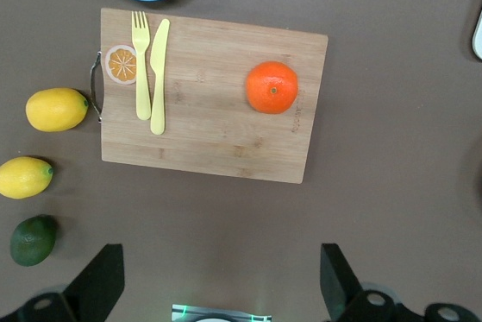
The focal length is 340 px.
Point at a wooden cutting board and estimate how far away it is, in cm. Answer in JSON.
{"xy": [215, 134], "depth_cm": 52.7}
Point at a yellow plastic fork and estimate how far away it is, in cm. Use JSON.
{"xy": [140, 28], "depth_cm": 47.9}
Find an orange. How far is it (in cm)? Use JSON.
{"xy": [271, 82], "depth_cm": 44.4}
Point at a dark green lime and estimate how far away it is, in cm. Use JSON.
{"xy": [33, 236], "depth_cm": 53.5}
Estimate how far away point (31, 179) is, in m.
0.506
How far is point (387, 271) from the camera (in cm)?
61.2
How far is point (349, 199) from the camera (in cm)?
57.1
